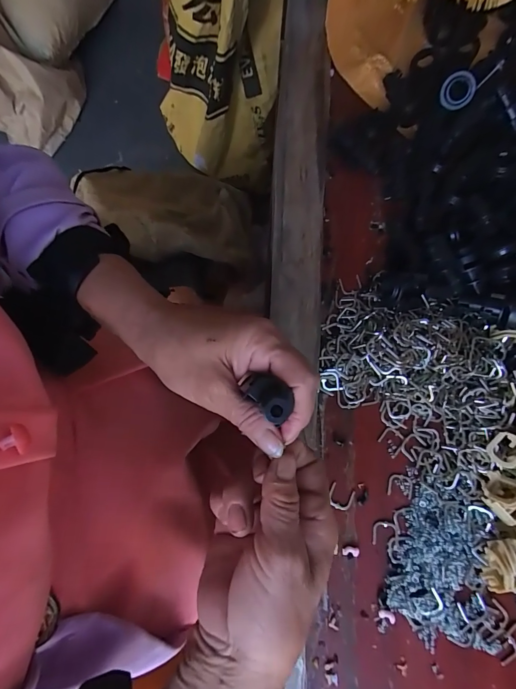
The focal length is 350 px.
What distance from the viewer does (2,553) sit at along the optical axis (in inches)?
5.35

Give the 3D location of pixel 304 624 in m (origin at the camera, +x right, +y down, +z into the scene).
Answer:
(0.022, 0.131, 0.165)

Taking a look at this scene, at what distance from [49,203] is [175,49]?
93.7 cm

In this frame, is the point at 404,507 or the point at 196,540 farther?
the point at 196,540

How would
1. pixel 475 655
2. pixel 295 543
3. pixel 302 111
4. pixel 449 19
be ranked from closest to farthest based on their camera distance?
pixel 295 543
pixel 475 655
pixel 302 111
pixel 449 19

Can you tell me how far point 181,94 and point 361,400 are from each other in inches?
41.95

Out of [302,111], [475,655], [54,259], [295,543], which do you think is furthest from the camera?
[302,111]

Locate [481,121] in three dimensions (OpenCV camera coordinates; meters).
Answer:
(0.196, -0.195, 0.309)

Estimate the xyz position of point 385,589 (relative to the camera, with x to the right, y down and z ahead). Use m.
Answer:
(0.093, 0.179, 0.259)

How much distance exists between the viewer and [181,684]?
0.557 feet

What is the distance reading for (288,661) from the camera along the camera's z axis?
16.0 cm

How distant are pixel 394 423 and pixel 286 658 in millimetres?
176

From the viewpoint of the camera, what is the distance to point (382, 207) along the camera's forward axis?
1.064 feet

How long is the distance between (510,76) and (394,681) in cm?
55.4

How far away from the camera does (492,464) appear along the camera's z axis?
10.50 inches

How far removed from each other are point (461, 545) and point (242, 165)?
41.49 inches

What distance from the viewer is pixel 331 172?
335mm

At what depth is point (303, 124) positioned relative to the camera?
1.052ft

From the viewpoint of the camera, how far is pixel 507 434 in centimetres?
25.9

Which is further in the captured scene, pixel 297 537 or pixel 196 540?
pixel 196 540

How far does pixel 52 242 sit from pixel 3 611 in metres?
0.182

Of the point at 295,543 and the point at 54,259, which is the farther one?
the point at 54,259

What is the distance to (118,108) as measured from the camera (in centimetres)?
128.0
